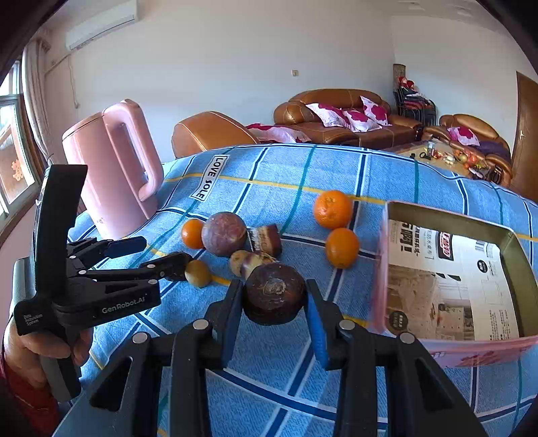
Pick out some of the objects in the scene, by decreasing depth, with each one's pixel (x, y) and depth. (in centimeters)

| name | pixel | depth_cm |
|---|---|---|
| pink and white pillow | [377, 113] | 223.4 |
| brown leather sofa | [294, 113] | 202.5 |
| pink and white pillow | [358, 122] | 194.8 |
| pink and white pillow | [330, 116] | 183.7 |
| pink and white pillow | [282, 134] | 127.8 |
| brown leather sofa | [204, 131] | 98.2 |
| pink electric kettle | [125, 173] | 26.1 |
| orange fruit | [191, 236] | 22.8 |
| orange fruit | [332, 209] | 22.0 |
| small brown potato | [236, 260] | 19.3 |
| orange fruit | [342, 246] | 18.3 |

